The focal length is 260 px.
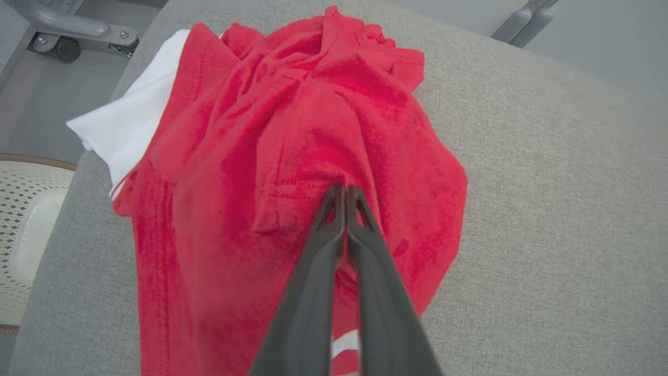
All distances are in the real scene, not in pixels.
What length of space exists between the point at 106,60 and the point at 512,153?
815mm

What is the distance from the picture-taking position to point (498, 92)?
0.245m

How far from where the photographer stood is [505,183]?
0.217 meters

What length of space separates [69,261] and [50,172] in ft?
1.062

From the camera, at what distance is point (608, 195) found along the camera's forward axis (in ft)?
0.763

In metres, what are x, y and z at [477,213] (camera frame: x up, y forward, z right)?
(-0.028, 0.206, 0.119)

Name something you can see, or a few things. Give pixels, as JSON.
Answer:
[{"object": "red garment", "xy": [293, 130]}]

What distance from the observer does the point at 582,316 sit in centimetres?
20.0

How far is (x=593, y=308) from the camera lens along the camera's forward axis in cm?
20.3

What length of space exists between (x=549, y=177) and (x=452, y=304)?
150 millimetres

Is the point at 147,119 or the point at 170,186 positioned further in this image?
the point at 147,119

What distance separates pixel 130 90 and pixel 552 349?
398 millimetres

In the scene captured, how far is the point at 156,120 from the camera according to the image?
0.183 m

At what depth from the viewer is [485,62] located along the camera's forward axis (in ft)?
0.840

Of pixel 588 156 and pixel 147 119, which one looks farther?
pixel 588 156

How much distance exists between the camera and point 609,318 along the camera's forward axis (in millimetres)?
203

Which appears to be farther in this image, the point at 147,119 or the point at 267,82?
the point at 147,119

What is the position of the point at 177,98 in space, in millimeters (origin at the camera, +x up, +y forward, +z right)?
(52, 159, -99)
